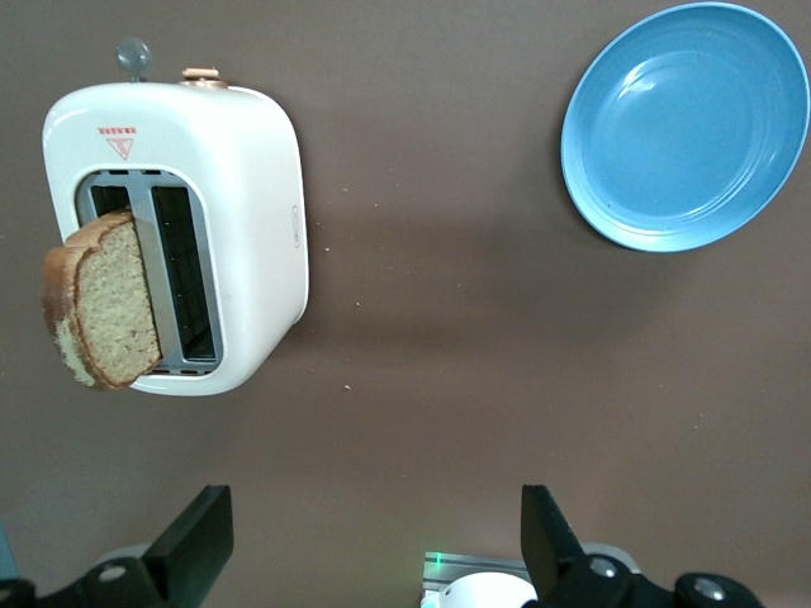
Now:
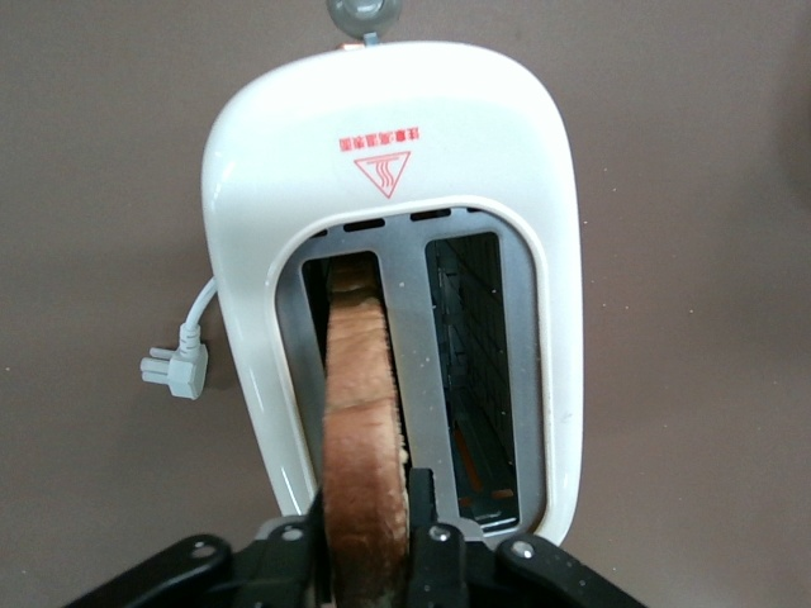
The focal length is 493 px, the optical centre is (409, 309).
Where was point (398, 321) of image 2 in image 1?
[140, 226]
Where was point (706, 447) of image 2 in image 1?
[475, 397]
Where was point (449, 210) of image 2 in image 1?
[159, 171]
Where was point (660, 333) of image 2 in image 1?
[436, 299]
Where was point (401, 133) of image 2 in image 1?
[127, 129]
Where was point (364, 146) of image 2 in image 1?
[110, 133]
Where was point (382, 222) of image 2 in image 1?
[127, 172]
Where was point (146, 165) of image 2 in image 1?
hidden
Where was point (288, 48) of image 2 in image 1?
[180, 61]
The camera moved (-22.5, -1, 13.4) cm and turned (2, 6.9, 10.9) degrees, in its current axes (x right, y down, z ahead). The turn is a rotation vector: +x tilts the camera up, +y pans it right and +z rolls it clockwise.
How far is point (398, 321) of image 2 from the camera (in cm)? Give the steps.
Match in image 1: (140, 226)
Lens distortion: small
Without the rotation = (140, 226) rotated by (-2, -6.9, -10.9) degrees = (48, 300)
Parallax in x = 48 - 398 = -350 px
Pixels from centre = 48 - 409 = -361 px
Depth = (focal length * move right - pixels from centre * move ahead) / parallax = (493 * (-22.5) - (-361) * 13.4) / (-350) = (-11092.5 - (-4837.4)) / (-350) = -6255.1 / (-350) = 17.9 cm
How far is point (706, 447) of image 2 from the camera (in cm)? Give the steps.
Match in image 1: (475, 397)
Lens distortion: small
Without the rotation = (475, 397) rotated by (-2, -6.9, -10.9) degrees = (433, 405)
Parallax in x = 433 - 706 = -273 px
Pixels from centre = 433 - 409 = 24 px
Depth = (focal length * move right - pixels from centre * move ahead) / parallax = (493 * (-22.5) - 24 * 13.4) / (-273) = (-11092.5 - 321.6) / (-273) = -11414.1 / (-273) = 41.8 cm
